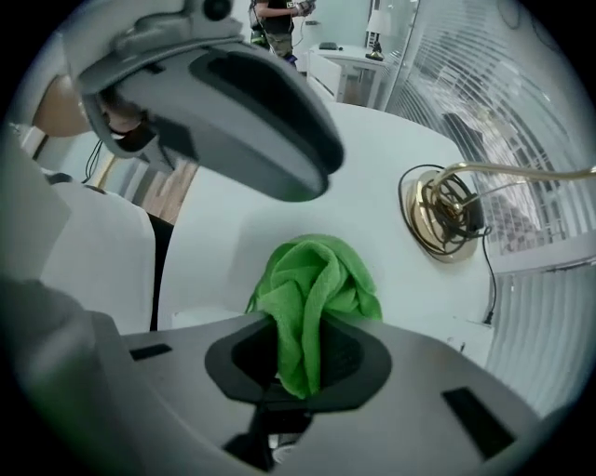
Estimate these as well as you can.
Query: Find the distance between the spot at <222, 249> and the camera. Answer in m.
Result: About 0.184 m.
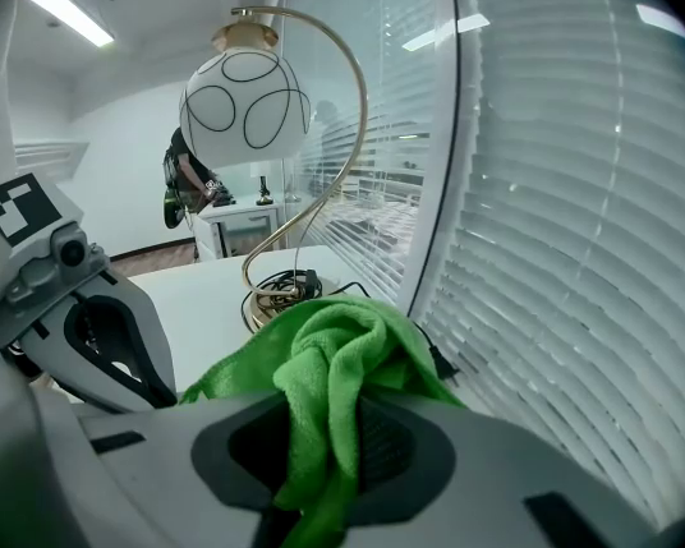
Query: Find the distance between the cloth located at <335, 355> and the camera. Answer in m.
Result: About 0.087 m.
